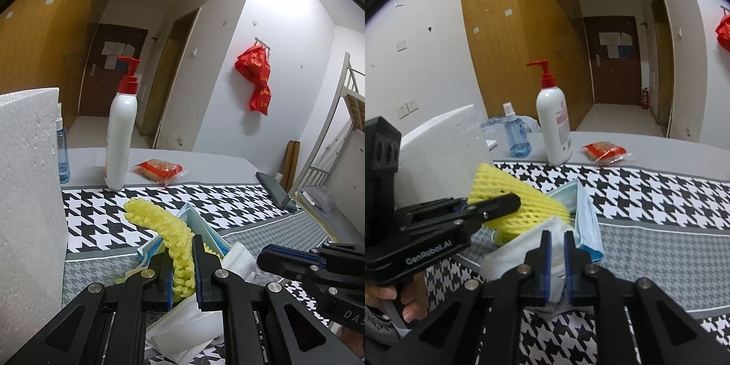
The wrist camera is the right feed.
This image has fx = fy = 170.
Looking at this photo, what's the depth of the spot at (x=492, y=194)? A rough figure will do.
From where the picture was taken, the spot at (x=492, y=194) is about 15 cm away.

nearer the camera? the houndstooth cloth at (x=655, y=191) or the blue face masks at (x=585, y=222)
Of the houndstooth cloth at (x=655, y=191) and the blue face masks at (x=585, y=222), the camera is closer to the blue face masks.

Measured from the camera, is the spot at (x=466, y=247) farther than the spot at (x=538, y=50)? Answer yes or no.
no

